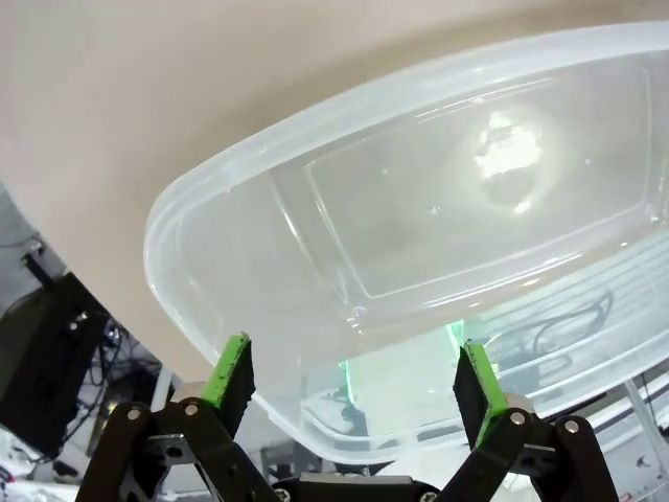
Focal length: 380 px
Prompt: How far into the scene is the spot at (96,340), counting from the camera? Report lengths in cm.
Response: 124.0 cm.

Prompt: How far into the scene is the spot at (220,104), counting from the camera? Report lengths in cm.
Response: 18.1 cm.

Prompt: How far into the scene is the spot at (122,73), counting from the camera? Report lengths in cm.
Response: 16.4 cm.

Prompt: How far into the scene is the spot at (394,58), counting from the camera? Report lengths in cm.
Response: 17.3 cm.

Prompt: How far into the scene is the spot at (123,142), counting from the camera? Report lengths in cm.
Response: 18.7 cm.

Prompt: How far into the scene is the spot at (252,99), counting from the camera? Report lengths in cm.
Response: 18.2 cm.

